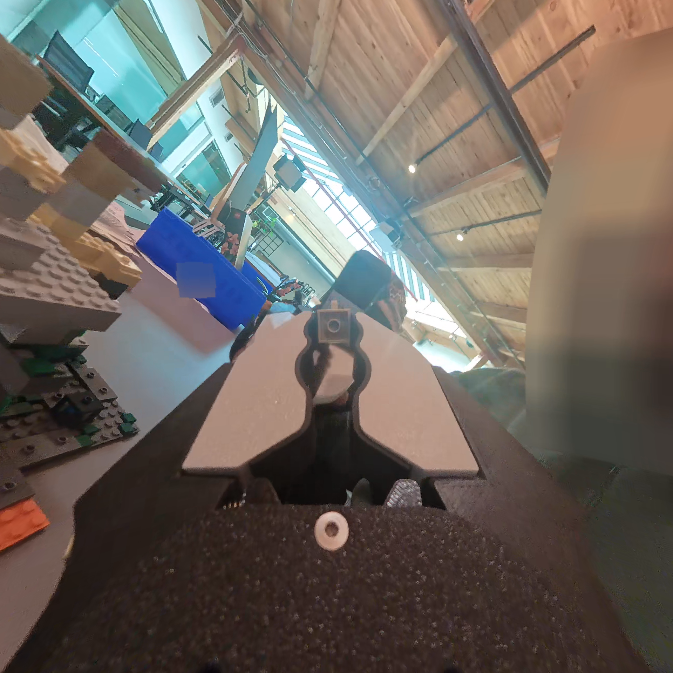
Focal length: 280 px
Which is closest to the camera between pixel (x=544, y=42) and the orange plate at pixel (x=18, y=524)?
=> orange plate at pixel (x=18, y=524)
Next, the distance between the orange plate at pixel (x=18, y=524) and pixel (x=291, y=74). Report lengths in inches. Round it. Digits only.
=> 231
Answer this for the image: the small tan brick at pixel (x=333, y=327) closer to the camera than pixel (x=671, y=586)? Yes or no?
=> Yes.
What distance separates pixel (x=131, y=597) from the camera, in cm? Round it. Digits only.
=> 4
